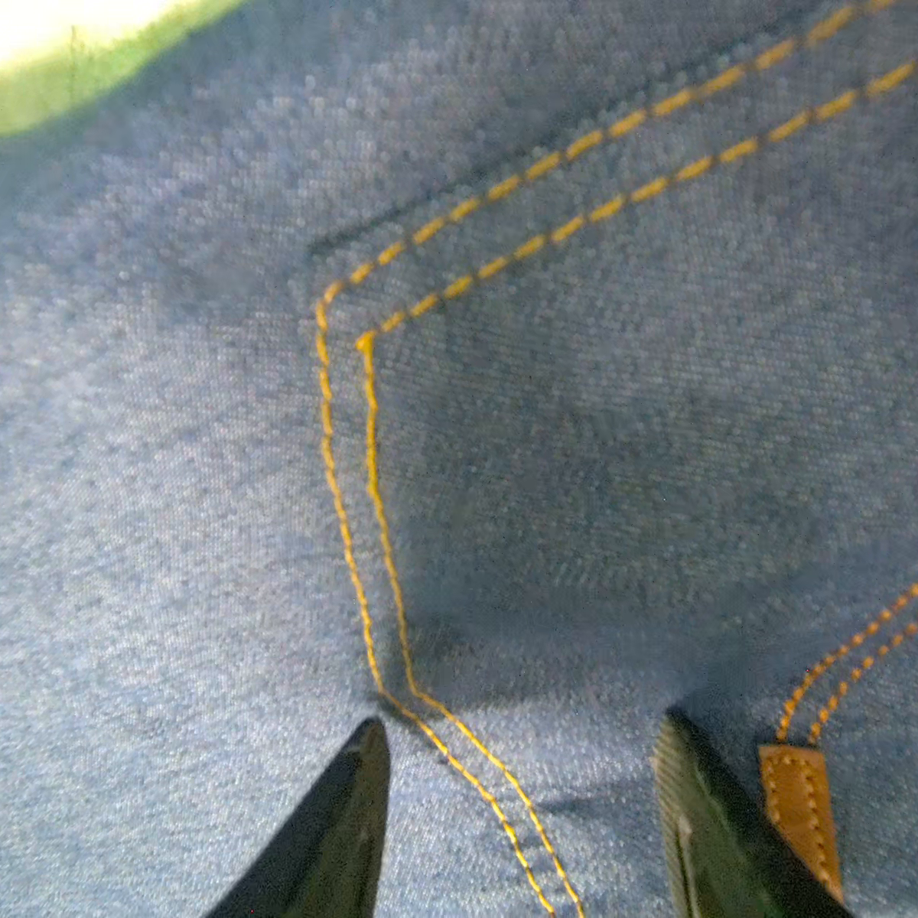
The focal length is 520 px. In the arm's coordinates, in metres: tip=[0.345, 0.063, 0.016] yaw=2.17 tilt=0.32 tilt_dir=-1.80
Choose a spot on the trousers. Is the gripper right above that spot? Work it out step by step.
Trousers: pixel (83, 476)
Going straight down, the gripper lands at: (517, 735)
Gap right in the picture ≈ -0.067 m
Gap up in the picture ≈ 0.048 m
Picture right, in the arm's axes = (cos(yaw), sin(yaw)) = (cos(2.17), sin(2.17)) = (-0.564, 0.826)
Picture up, in the arm's axes = (-sin(yaw), cos(yaw)) = (-0.826, -0.564)
Move = gap right · picture right + gap up · picture up = -0.067 · (-0.564, 0.826) + 0.048 · (-0.826, -0.564) = (-0.002, -0.082) m
Target = tip + move = (0.345, 0.063) + (-0.002, -0.082) = (0.343, -0.019) m
Length of the move = √((-0.002)² + (-0.082)²) = 0.082 m
Lined up (within 0.02 m)? 0.082 ≥ 0.02, so no
